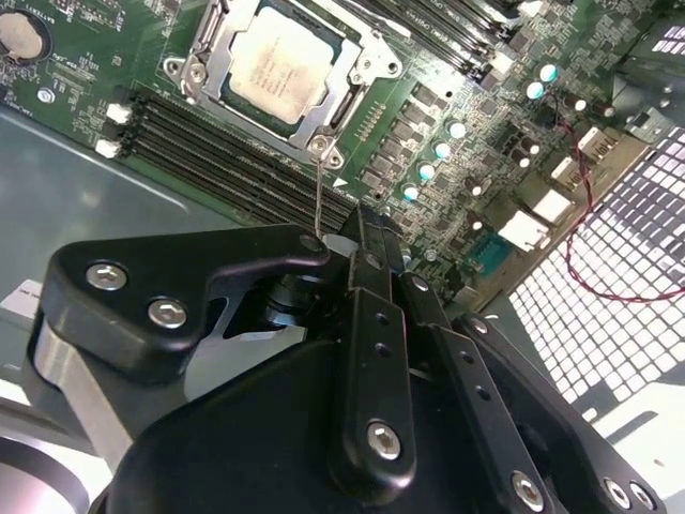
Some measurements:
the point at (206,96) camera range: 214 mm.
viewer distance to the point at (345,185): 242 mm.
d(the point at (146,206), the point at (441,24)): 174 mm.
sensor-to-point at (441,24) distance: 198 mm.
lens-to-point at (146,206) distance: 224 mm.
